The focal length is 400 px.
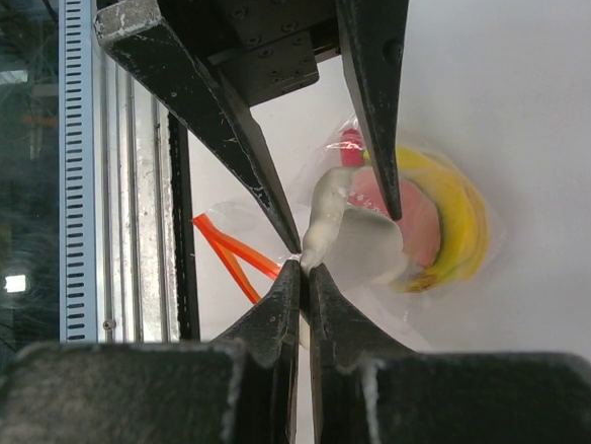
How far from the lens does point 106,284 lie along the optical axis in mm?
444

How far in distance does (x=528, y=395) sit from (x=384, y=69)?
12.9 centimetres

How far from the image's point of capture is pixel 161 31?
4.51 inches

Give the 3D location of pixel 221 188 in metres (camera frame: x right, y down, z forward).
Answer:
(-0.086, -0.039, 0.465)

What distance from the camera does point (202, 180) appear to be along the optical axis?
1.534 ft

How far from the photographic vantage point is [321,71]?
19.32 inches

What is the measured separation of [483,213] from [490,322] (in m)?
0.13

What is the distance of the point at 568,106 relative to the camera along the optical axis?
0.48 m

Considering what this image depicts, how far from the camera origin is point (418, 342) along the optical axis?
43.4cm

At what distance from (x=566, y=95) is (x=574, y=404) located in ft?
1.91

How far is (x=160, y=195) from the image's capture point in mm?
464

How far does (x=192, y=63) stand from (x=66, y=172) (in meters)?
0.41

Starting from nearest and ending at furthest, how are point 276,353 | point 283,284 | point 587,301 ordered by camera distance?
point 276,353 < point 283,284 < point 587,301

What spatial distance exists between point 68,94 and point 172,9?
438 millimetres

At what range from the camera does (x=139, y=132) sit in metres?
0.48

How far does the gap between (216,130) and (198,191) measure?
0.33 metres

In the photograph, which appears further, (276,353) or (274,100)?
(274,100)

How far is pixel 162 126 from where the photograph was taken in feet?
1.57

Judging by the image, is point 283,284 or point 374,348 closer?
point 374,348

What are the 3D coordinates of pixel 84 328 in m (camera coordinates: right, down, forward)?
(-0.230, 0.116, 0.435)

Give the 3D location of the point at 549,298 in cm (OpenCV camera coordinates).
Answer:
(29.3, 8.8, 44.1)

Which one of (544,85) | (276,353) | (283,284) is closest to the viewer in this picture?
(276,353)
